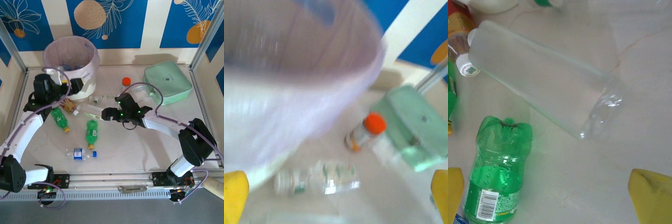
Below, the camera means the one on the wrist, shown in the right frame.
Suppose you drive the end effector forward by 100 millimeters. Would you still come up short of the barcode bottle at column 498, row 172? No
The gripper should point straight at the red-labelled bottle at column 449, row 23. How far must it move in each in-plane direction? That's 134 millimeters to the left and 69 millimeters up.
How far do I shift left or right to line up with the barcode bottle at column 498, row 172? 48 millimeters to the left.
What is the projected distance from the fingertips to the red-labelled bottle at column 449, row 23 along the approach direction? 208 millimeters along the approach axis.
